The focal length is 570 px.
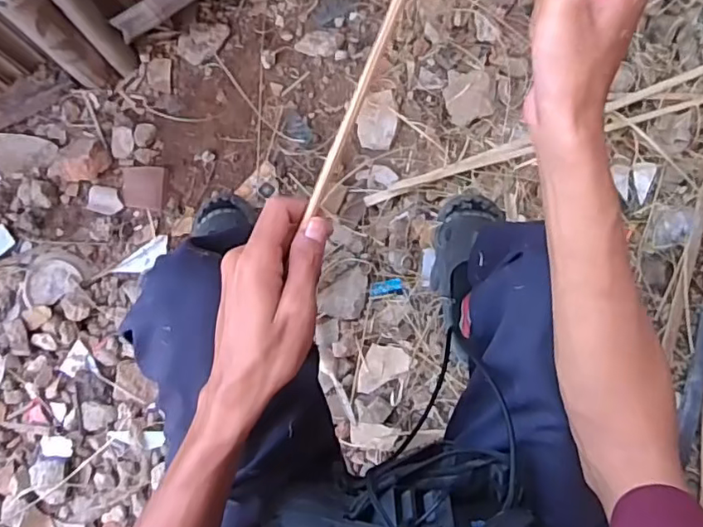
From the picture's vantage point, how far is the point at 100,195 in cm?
117.7

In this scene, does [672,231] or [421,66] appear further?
[421,66]

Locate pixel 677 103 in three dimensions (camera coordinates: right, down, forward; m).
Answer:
(0.605, -0.295, 1.027)

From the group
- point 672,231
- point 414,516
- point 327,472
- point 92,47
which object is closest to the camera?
point 414,516

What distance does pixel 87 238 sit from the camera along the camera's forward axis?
3.800 feet

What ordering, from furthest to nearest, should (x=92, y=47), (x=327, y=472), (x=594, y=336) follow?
(x=92, y=47) → (x=327, y=472) → (x=594, y=336)

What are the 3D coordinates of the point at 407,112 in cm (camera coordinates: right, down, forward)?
(11.3, -29.3, 112.1)

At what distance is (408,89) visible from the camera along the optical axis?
1.131 metres

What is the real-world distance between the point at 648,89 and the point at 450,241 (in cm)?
47.9

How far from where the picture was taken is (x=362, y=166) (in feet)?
3.661

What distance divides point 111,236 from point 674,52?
3.715ft

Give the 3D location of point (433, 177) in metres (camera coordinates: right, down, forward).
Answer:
(0.158, -0.160, 1.074)

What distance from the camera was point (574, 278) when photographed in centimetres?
40.5

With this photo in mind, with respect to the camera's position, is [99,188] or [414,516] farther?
[99,188]

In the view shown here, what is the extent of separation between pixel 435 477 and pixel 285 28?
994 mm

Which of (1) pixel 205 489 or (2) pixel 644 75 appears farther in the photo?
(2) pixel 644 75

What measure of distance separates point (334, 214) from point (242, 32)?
0.441 metres

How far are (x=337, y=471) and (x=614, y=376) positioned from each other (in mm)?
266

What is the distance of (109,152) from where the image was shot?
3.880 ft

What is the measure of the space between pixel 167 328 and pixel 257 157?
0.712 m

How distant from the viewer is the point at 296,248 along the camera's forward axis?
394mm

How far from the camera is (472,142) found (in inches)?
42.70

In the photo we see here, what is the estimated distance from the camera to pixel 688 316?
976mm
